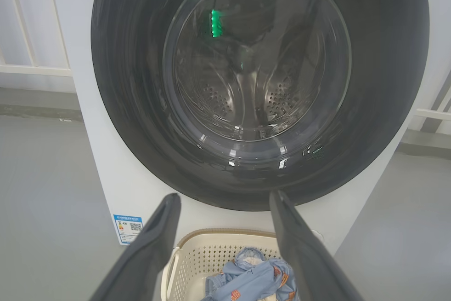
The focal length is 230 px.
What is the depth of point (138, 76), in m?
0.340
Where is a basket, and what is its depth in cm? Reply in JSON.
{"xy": [209, 259], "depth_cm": 53.4}
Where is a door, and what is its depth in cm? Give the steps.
Position in the image: (374, 112)
Edge pixels: (104, 104), (412, 104)
Size in pixels = 412 − 104 = 308 px
Physical size ≈ 45.7 cm
Distance from the camera = focal length × physical size / size in pixels = 230 × 45.7 / 308 = 34.1 cm
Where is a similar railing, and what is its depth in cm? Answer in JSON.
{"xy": [2, 67], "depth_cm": 101.5}
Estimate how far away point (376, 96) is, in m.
0.331
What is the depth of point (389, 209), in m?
0.813
